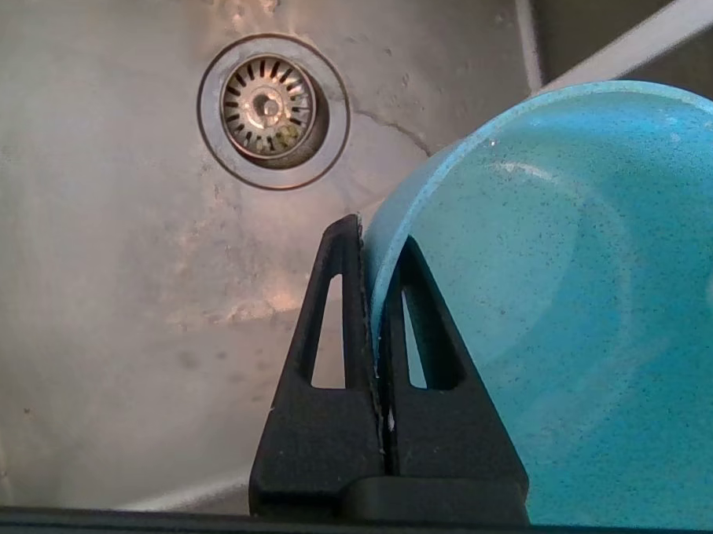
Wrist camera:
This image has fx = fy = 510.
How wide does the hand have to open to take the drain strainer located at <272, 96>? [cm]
roughly 11.9 cm
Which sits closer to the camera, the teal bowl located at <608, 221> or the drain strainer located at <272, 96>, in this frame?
The teal bowl is the nearer one.
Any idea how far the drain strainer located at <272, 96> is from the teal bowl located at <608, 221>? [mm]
Somewhere around 275 mm.
